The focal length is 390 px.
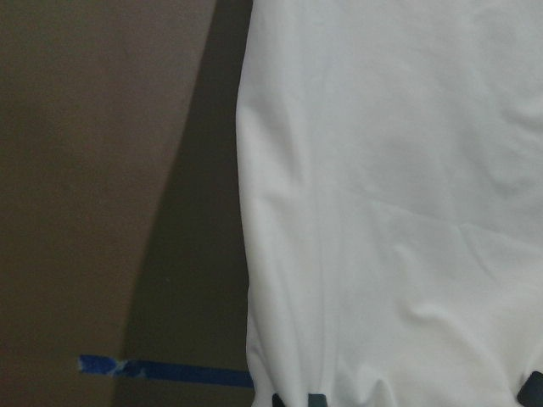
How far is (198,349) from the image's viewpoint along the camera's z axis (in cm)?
22.7

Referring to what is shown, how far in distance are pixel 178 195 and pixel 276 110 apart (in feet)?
0.249

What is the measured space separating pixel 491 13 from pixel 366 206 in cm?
16.6

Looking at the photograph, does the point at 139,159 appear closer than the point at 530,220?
Yes

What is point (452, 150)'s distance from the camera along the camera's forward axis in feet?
0.886

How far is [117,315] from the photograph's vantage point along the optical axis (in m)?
0.214

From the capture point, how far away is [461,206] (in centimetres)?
27.3

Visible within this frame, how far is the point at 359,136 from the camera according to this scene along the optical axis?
247 millimetres

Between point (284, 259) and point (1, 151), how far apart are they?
151mm

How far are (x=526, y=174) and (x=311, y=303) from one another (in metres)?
0.222

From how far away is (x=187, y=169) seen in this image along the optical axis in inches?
8.70

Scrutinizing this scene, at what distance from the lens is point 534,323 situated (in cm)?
28.2

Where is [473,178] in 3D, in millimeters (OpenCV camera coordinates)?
(142, -19, 277)

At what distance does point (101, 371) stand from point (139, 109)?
143 millimetres

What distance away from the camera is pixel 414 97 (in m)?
0.259

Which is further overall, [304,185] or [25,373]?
[25,373]

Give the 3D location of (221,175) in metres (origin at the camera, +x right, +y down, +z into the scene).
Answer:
(-0.029, -0.018, 0.227)

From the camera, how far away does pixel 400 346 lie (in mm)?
250

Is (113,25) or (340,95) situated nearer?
(113,25)

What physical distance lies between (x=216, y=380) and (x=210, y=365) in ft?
0.033

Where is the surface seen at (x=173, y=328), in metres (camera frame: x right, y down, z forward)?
(-0.056, 0.069, 0.223)

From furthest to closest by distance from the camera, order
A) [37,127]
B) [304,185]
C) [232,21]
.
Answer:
[232,21]
[37,127]
[304,185]

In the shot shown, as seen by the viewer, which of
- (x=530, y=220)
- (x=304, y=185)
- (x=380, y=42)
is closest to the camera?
(x=304, y=185)
